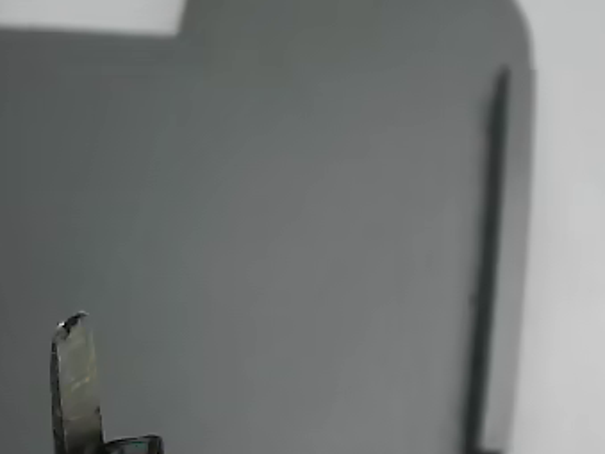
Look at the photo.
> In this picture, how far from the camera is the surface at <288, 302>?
271 millimetres
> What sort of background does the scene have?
It is a plain, blurry gray surface with pale, whitish areas beyond its edges.
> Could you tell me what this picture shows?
It shows a blurry, smooth gray surface with a long dark strip or slot near its right edge, pale areas beyond it, and a narrow upright piece at the lower left.
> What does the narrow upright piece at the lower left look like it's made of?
Possibly metal or worn plastic
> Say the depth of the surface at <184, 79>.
289 millimetres
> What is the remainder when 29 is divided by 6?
The remainder is 5, because 6 times 4 is 24 and 29 minus 24 is 5.
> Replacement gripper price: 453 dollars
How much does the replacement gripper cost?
453 dollars
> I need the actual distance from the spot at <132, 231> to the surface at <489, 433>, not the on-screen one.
96 millimetres
